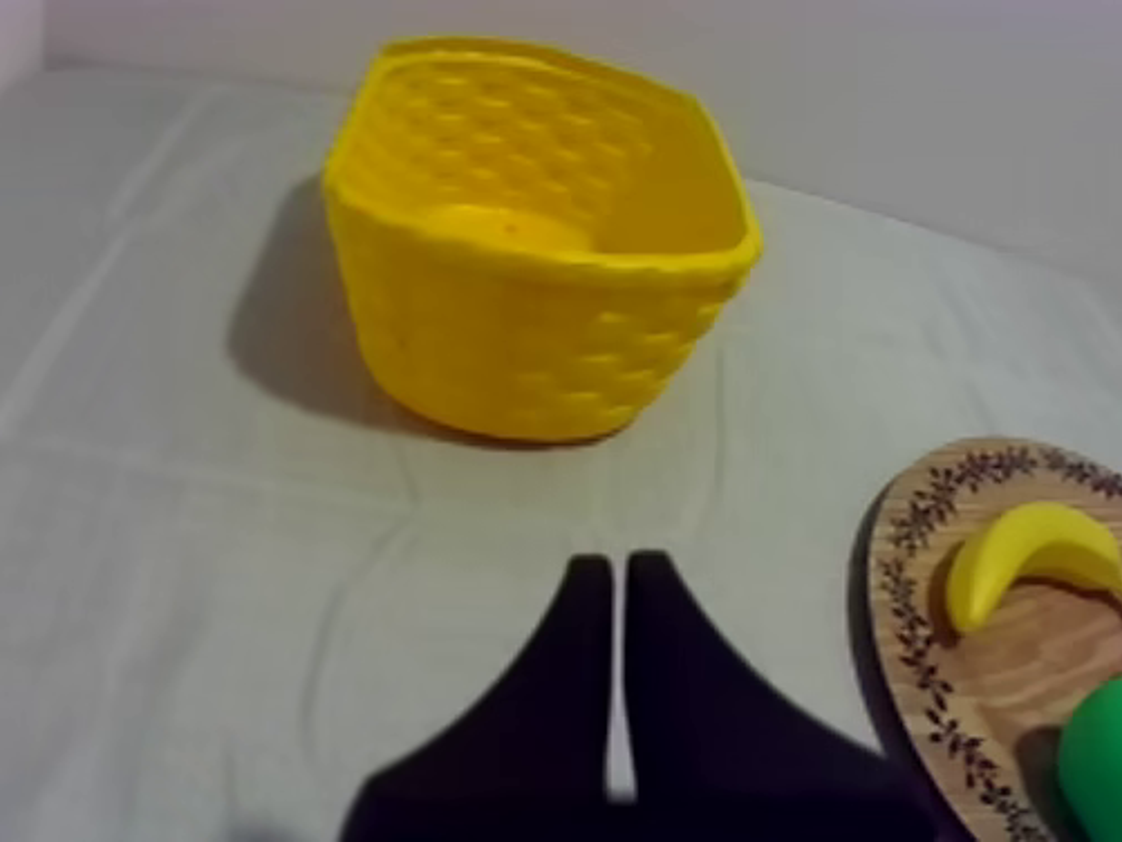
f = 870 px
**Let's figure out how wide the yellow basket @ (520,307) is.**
about 17 cm

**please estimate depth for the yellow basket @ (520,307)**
about 34 cm

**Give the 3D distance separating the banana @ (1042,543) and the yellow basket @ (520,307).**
about 28 cm

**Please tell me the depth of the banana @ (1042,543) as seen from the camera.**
about 40 cm

